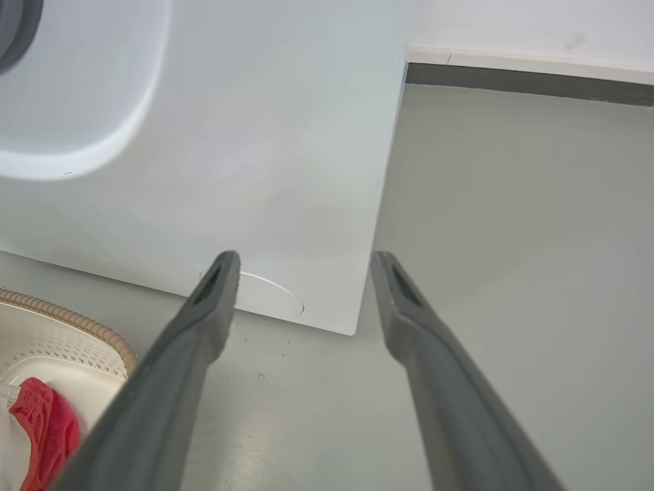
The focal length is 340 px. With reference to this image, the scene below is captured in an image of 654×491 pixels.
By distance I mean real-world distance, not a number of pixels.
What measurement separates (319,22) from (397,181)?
17.98 inches

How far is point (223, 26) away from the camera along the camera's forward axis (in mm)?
126

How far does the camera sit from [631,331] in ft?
1.38

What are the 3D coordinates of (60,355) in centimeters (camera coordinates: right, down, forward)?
(-31.2, 13.0, 36.2)

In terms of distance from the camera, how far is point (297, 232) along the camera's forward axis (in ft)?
0.77

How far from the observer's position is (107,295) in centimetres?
43.8

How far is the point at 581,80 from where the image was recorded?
0.64m

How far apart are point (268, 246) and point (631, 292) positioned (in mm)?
481

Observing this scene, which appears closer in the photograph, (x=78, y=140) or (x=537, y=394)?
(x=78, y=140)

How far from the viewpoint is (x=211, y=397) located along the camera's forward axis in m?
0.38

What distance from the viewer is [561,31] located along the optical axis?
0.59 m

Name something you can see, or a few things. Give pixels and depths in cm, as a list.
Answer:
- basket [36, 303]: 27.0 cm
- washing machine [240, 137]: 17.2 cm
- dark skirting [546, 84]: 66.6 cm

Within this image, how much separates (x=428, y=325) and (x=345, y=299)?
0.23m

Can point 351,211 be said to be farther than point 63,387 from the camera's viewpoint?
No

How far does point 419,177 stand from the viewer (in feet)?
1.86

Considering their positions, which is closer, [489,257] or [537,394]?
[537,394]

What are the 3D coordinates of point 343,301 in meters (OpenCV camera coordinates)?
(0.015, 0.052, 0.317)

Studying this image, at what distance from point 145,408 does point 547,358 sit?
18.10 inches
